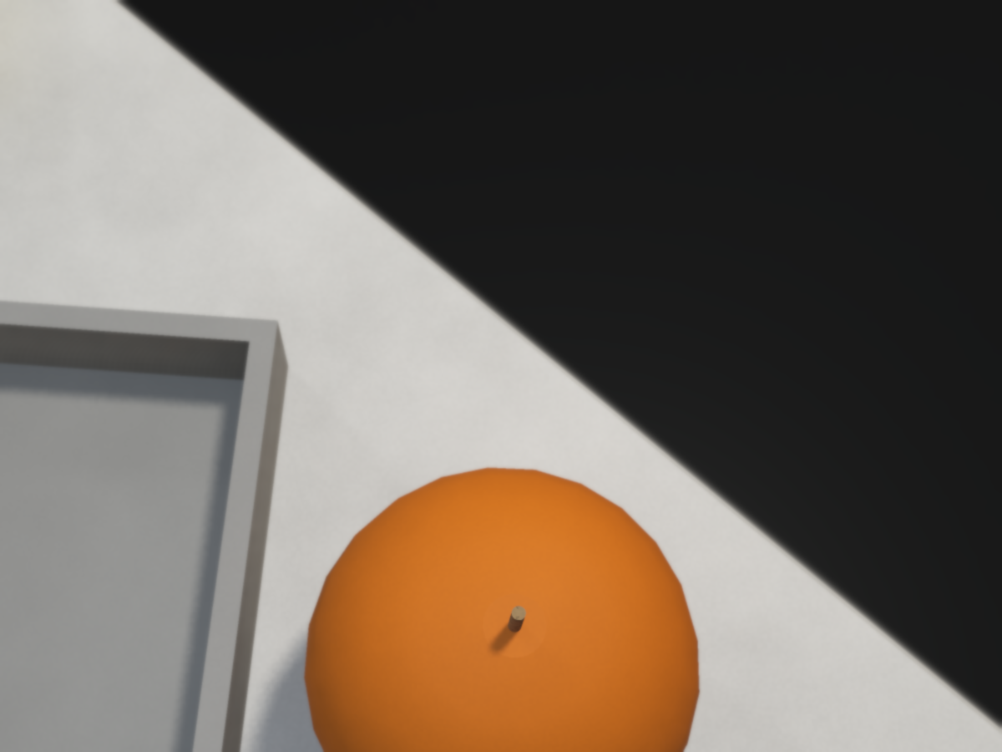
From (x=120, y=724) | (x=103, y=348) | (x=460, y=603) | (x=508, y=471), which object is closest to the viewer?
(x=460, y=603)

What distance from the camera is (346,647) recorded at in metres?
0.25

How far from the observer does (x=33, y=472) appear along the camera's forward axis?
317mm

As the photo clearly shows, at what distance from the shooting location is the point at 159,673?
0.30 m

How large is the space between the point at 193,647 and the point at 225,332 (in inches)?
2.89

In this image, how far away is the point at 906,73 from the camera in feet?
4.73

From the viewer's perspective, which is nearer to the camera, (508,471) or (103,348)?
(508,471)

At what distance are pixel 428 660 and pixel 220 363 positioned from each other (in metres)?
0.11

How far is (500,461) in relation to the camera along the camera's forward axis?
328 millimetres

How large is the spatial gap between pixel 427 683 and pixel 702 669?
98 millimetres

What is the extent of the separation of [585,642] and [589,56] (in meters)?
1.26

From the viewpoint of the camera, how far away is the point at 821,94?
4.677 feet

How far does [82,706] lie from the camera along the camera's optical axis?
0.972 feet

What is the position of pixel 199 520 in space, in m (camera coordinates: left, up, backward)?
(0.072, -0.035, -0.315)

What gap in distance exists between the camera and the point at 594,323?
130.2cm

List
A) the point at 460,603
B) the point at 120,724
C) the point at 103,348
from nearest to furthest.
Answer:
1. the point at 460,603
2. the point at 120,724
3. the point at 103,348

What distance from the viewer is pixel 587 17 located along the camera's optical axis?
1.45 m

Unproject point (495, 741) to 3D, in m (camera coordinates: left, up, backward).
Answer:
(0.001, -0.065, -0.233)

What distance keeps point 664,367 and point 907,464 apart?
0.824 feet

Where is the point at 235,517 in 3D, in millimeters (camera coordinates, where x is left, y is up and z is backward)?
(59, -31, -290)

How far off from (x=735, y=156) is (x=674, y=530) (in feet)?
3.67

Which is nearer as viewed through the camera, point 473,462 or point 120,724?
point 120,724

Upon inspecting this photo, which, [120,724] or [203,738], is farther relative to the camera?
[120,724]
